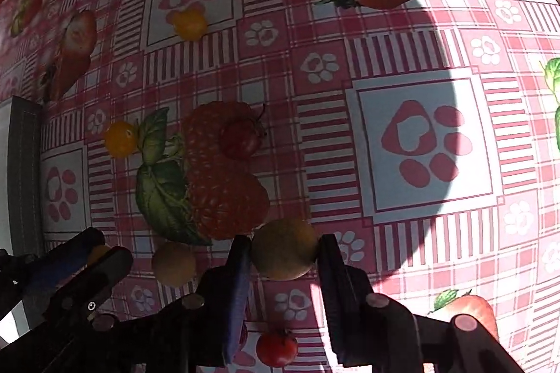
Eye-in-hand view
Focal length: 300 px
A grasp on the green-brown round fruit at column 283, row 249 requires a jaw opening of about 2.5 centimetres.
